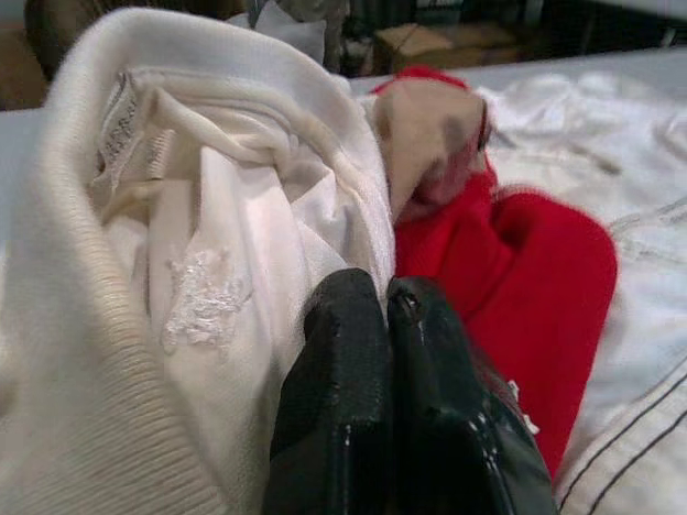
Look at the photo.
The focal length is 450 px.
the cream sweater seen at 88,358 depth (inches): 2.6
3D dist the cream sweater seen at 88,358 to the sewn-in label seen at 116,117 (inches): 2.3
camera depth of the sewn-in label seen at 116,117 (inches): 3.9
